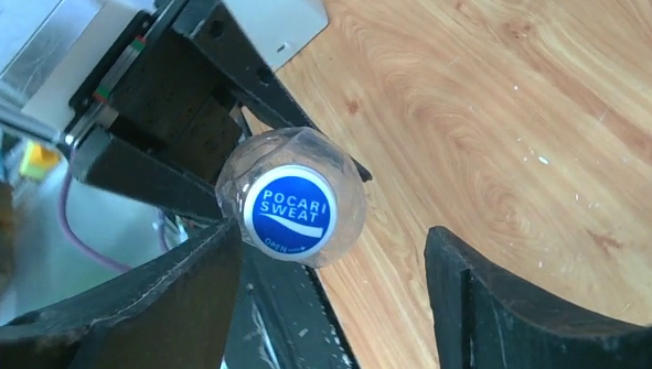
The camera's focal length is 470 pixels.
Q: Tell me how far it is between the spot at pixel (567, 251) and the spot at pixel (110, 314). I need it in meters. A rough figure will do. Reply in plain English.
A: The spot at pixel (567, 251) and the spot at pixel (110, 314) are 0.31 m apart.
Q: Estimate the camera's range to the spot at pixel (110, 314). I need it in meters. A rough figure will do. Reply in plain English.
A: The spot at pixel (110, 314) appears at a camera distance of 0.08 m.
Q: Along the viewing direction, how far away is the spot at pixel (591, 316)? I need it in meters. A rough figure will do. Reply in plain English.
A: The spot at pixel (591, 316) sits 0.07 m from the camera.
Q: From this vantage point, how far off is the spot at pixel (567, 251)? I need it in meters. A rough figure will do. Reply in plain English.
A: The camera sees the spot at pixel (567, 251) at a depth of 0.32 m.
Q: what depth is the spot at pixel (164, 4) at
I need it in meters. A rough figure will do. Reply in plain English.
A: From where the picture was taken, the spot at pixel (164, 4) is about 0.20 m away.
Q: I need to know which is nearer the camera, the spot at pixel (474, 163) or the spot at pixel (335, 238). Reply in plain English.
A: In this photo, of the spot at pixel (474, 163) and the spot at pixel (335, 238), the one closer to the camera is the spot at pixel (335, 238).
